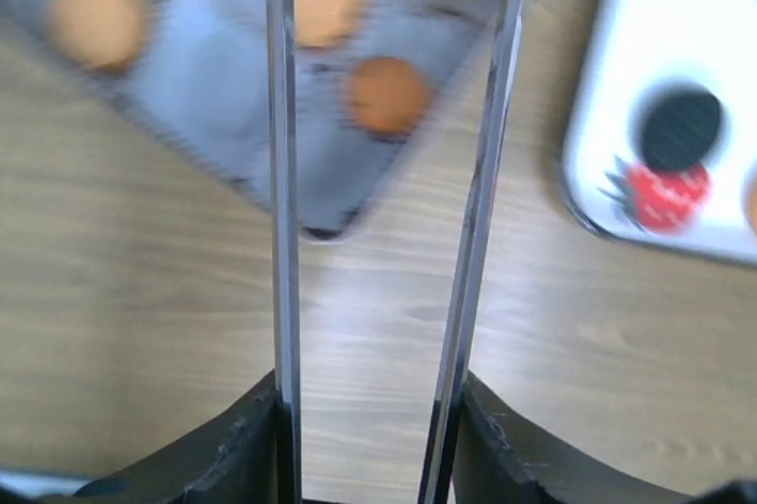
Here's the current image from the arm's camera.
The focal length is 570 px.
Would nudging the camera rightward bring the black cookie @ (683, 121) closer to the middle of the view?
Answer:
yes
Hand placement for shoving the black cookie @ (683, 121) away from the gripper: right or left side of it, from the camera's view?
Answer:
left
